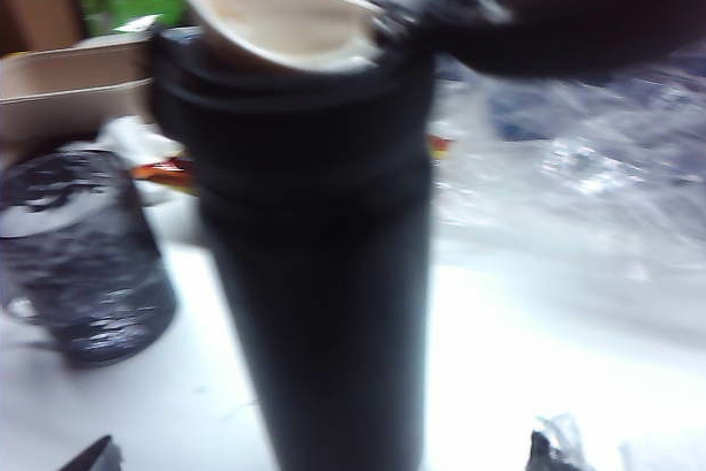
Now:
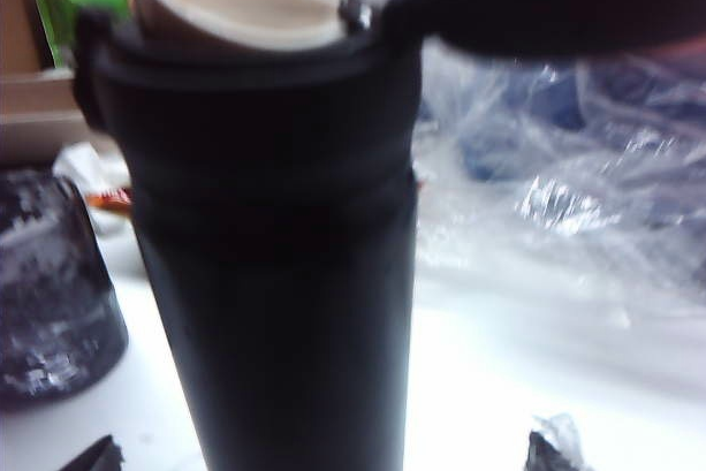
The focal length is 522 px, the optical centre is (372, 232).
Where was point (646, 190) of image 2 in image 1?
[668, 148]
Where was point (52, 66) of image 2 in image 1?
[89, 36]
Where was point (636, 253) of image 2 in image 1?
[655, 210]
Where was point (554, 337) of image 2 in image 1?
[577, 293]
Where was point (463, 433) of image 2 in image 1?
[487, 383]
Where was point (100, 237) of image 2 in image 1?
[148, 206]
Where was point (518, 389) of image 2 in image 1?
[540, 342]
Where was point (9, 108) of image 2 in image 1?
[53, 83]
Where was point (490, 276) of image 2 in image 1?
[515, 234]
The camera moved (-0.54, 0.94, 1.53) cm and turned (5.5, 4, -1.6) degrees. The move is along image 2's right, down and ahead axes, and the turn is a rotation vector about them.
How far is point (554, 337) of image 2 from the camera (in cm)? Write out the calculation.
In image 1: (577, 293)
Lens distortion: small
Corrected for the turn = (577, 293) rotated by (-5.5, -4, 1.6) degrees = (536, 348)
Shift in x = 536 − 554 = -18 px
Pixels from centre = 536 − 372 = 164 px
Depth = (focal length × move right − pixels from centre × move ahead) ÷ shift = (522 × (-0.54) − 164 × 1.53) ÷ (-18) = (-281.88 − 250.92) ÷ (-18) = -532.8 ÷ (-18) = 29.6 cm
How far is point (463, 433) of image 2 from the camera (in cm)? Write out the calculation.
In image 1: (487, 383)
Lens distortion: small
Corrected for the turn = (487, 383) rotated by (-5.5, -4, 1.6) degrees = (447, 439)
Shift in x = 447 − 463 = -16 px
Pixels from centre = 447 − 372 = 75 px
Depth = (focal length × move right − pixels from centre × move ahead) ÷ shift = (522 × (-0.54) − 75 × 1.53) ÷ (-16) = (-281.88 − 114.75) ÷ (-16) = -396.63 ÷ (-16) = 24.8 cm
